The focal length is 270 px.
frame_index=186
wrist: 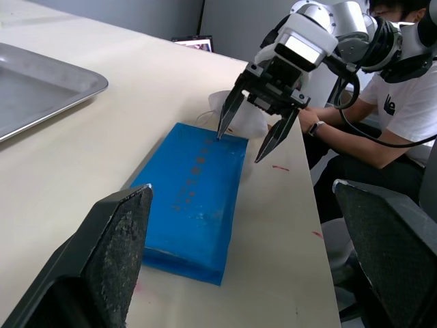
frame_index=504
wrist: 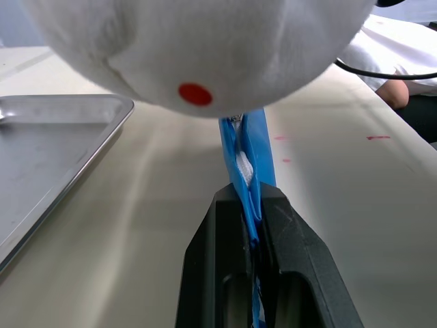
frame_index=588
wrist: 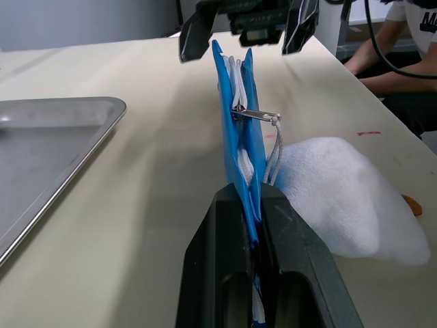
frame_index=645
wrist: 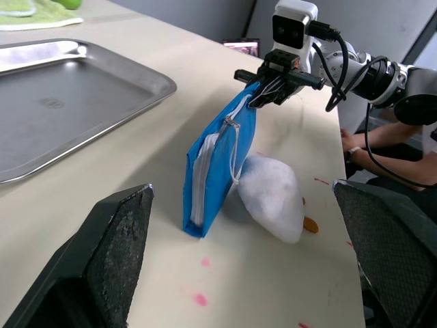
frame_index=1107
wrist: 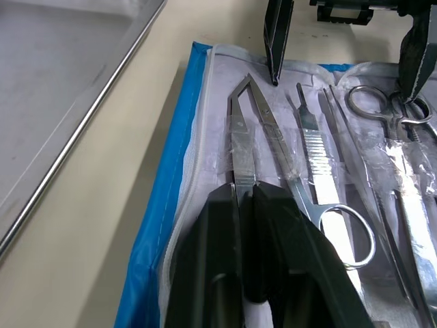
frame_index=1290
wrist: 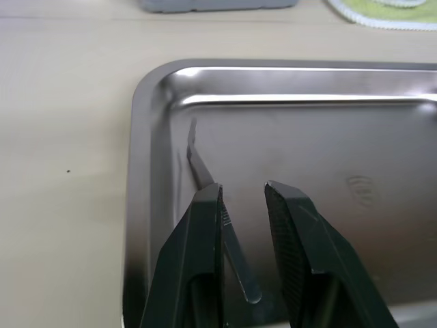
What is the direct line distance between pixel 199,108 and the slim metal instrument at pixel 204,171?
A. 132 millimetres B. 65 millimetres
B.
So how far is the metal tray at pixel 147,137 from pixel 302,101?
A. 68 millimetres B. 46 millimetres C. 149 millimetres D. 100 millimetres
C.
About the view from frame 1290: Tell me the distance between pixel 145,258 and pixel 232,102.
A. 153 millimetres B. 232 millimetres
A.
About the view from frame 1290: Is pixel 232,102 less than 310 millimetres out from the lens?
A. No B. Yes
B.
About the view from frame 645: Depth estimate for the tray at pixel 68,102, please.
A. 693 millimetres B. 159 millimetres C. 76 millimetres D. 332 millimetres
D.
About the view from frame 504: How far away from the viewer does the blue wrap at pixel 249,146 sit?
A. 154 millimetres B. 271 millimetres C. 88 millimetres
C.
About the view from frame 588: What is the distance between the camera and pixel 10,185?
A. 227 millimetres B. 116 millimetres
A.
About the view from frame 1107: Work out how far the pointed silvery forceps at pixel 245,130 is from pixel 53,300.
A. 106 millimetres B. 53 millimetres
A.
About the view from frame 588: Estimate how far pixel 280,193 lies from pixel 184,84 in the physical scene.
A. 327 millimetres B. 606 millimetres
A.
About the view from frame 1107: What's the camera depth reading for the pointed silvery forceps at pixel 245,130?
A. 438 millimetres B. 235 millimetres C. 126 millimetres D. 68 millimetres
C.
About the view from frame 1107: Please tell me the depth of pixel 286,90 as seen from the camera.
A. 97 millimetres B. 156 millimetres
B.
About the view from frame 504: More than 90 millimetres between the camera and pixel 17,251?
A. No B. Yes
B.
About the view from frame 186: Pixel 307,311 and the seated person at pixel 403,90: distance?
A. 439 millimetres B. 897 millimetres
B.
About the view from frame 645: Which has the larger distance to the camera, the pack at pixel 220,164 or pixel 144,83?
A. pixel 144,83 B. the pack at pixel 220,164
A.
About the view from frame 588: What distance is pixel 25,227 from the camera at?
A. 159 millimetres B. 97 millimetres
A.
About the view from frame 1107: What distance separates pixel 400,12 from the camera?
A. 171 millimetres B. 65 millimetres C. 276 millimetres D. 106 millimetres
A.
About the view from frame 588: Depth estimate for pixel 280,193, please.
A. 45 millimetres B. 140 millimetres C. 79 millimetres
C.
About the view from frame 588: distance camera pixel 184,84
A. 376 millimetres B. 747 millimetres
A.
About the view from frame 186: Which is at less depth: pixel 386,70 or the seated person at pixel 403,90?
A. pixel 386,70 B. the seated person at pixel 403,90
A.
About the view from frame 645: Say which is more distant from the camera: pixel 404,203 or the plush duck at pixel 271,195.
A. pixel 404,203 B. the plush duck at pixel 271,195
B.
